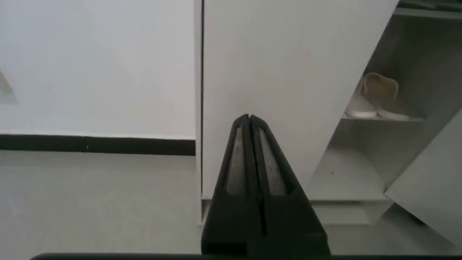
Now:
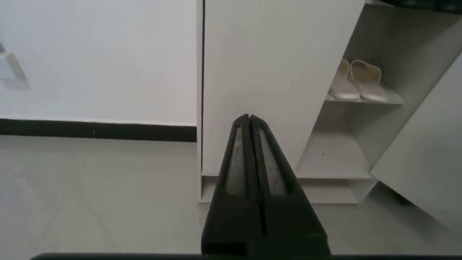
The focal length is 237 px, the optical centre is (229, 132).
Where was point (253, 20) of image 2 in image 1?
[258, 37]
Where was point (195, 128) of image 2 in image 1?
[194, 141]
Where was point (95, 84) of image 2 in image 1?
[88, 97]
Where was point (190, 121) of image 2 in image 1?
[188, 135]
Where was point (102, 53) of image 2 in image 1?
[94, 65]
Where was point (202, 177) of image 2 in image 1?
[202, 200]
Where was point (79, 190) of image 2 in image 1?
[71, 211]
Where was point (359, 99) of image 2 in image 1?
[375, 117]
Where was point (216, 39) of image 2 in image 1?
[214, 58]
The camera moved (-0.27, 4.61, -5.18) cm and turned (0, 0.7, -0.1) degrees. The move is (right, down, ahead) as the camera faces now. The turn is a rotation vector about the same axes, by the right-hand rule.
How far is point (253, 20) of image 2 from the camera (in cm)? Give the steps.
Match in image 1: (258, 37)
Lens distortion: small
Without the rotation = (258, 37) rotated by (0, -0.7, 0.1) degrees = (255, 37)
Shift in y = 37 - 20 = 17 px
Pixels from centre = 37 - 132 = -95 px
Depth = (focal length × move down - pixels from centre × move ahead) / shift = (237 × 4.61 - (-95) × (-5.18)) / 17 = (1092.57 - 492.1) / 17 = 600.47 / 17 = 35.3 cm
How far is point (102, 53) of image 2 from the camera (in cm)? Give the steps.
Match in image 1: (94, 65)
Lens distortion: small
Without the rotation = (94, 65) rotated by (0, -0.7, 0.1) degrees = (90, 64)
Shift in x = 90 - 102 = -12 px
Pixels from centre = 90 - 229 = -139 px
Depth = (focal length × move right - pixels from centre × move ahead) / shift = (237 × (-0.27) - (-139) × (-5.18)) / (-12) = (-63.99 - 720.02) / (-12) = -784.01 / (-12) = 65.3 cm
